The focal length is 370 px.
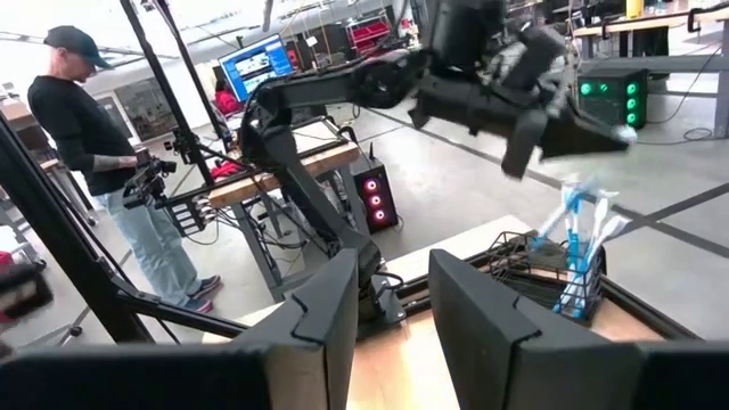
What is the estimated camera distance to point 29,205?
0.48 metres

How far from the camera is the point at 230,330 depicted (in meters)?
0.61

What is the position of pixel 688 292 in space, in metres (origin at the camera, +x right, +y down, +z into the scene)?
(1.356, 0.377, 1.530)

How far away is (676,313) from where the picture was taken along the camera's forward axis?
1462mm

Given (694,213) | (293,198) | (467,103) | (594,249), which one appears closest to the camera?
(467,103)

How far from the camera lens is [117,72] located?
4.74m

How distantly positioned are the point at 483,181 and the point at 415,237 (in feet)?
2.93

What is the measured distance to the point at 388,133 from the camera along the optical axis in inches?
198.11

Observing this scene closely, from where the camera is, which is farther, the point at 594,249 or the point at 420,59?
the point at 594,249

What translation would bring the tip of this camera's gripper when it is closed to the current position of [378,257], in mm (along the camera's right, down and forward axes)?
(17, 80, 540)

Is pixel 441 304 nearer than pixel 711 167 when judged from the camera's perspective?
Yes

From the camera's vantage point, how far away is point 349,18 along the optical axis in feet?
16.88

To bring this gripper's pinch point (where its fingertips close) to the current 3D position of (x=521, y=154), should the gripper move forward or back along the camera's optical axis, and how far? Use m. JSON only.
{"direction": "forward", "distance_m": 0.215}

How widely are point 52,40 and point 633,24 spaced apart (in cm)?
368.9

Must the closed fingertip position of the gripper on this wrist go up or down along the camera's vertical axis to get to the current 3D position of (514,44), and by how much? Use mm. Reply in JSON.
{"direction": "up", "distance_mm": 170}

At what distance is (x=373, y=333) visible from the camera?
2.123 feet

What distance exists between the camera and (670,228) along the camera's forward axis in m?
1.90

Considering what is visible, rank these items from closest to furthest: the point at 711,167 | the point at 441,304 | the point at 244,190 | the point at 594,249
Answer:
the point at 441,304 → the point at 594,249 → the point at 244,190 → the point at 711,167

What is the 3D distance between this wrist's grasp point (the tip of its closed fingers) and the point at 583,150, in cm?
33.2

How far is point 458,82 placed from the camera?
390 mm

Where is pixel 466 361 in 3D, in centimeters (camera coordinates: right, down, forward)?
(2.2, 3.4, 7.9)

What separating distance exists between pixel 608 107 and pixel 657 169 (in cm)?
86.7

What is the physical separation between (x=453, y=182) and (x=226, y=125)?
1.86 meters

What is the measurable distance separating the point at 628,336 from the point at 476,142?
351.3cm

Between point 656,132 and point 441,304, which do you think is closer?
point 441,304

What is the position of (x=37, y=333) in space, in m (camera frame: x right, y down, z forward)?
(-2.288, 0.924, 2.585)

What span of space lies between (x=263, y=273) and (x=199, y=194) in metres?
0.53
